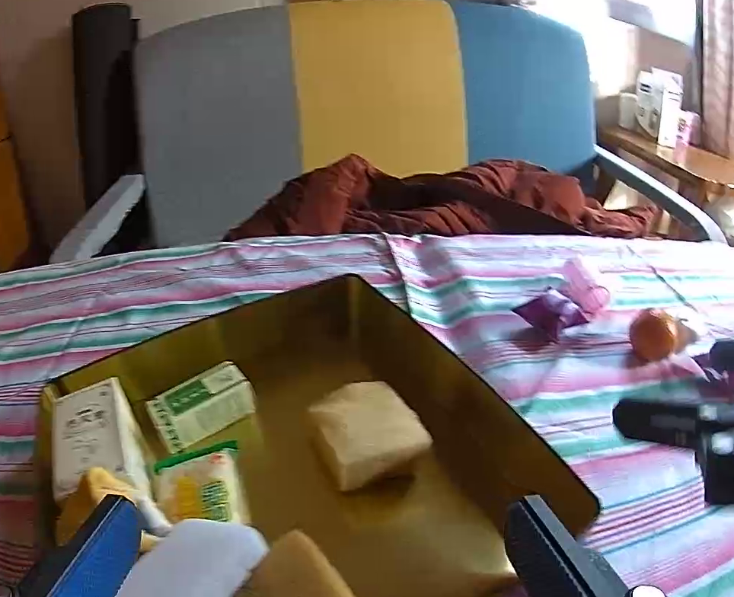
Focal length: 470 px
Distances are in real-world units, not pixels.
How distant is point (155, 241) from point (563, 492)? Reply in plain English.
The segment joining point (563, 492) and point (155, 241) has a length of 1.07 m.

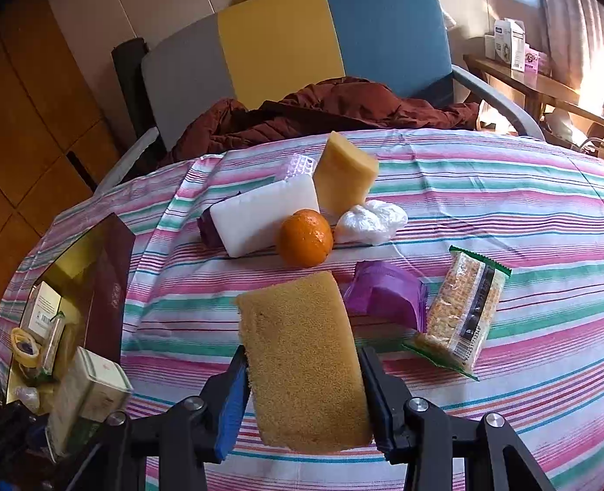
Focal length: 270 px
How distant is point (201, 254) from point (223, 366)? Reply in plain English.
The segment joining point (223, 366) and point (201, 254) has a length of 0.14 m.

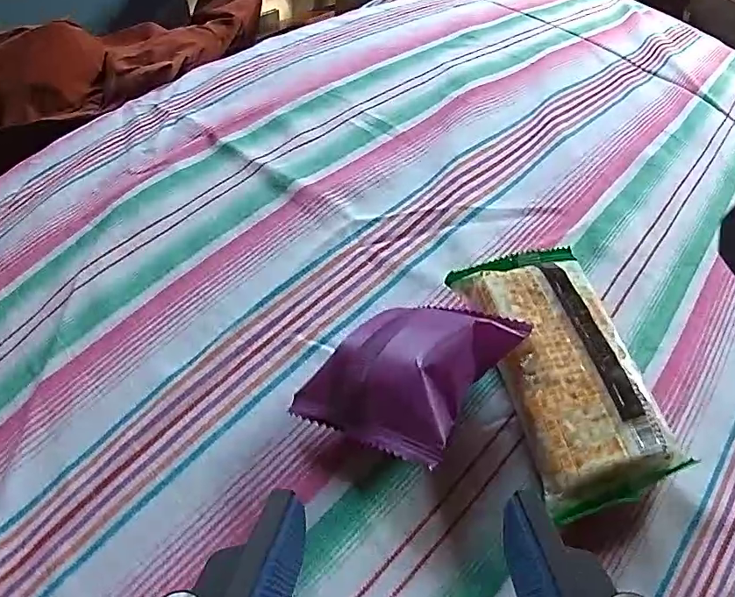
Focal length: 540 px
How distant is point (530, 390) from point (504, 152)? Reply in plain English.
The segment joining point (504, 152) and point (530, 390) has a length of 0.17 m.

